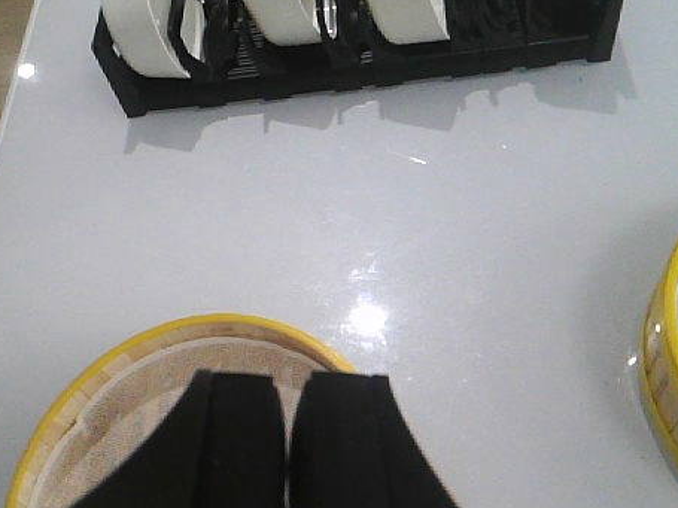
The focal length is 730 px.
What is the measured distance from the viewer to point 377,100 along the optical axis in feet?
1.975

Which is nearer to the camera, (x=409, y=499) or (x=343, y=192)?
(x=409, y=499)

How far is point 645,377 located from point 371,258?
0.618ft

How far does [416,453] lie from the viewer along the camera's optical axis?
0.315 ft

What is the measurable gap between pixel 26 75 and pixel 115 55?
14.5cm

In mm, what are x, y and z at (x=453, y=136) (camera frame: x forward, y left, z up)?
(571, -88, 91)

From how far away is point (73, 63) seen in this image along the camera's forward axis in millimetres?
675

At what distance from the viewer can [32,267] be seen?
1.826ft

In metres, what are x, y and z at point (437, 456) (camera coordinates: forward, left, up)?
(0.441, -0.058, -0.121)

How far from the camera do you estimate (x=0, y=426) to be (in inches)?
19.21

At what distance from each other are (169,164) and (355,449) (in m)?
0.530

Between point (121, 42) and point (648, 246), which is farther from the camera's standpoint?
point (121, 42)

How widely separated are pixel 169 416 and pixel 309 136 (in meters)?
0.508

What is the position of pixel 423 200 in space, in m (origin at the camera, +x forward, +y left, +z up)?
(0.543, -0.062, 0.039)

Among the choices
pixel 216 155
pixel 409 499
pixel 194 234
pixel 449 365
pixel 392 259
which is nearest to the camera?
pixel 409 499

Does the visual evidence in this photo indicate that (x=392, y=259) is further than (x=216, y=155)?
No

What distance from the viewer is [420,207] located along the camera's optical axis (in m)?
0.540

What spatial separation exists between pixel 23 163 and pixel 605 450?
50.1 centimetres

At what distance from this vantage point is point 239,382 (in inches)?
4.43

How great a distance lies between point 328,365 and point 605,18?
0.341m

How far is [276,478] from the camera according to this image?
0.088 metres

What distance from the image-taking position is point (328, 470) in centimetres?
9.0

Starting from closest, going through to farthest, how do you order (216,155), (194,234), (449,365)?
(449,365) < (194,234) < (216,155)
